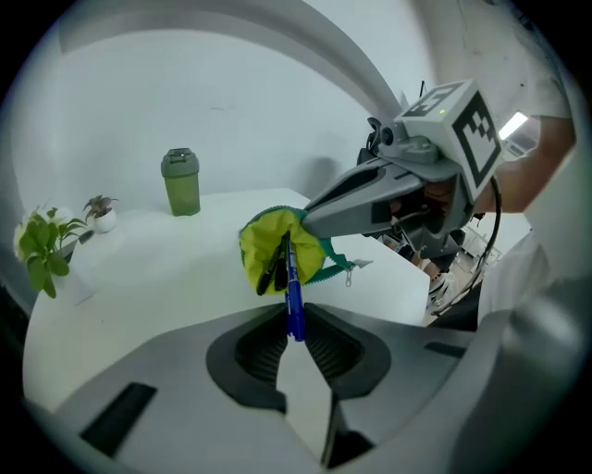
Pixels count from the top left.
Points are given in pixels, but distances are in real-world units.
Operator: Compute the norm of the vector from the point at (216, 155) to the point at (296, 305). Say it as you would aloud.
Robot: Fifty-six centimetres.
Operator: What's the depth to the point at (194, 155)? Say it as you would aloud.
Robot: Twenty-five centimetres.
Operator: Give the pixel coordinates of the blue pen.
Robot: (293, 297)
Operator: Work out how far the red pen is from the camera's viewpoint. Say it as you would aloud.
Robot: Not visible.
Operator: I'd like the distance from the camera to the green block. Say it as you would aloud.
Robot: Not in this picture.
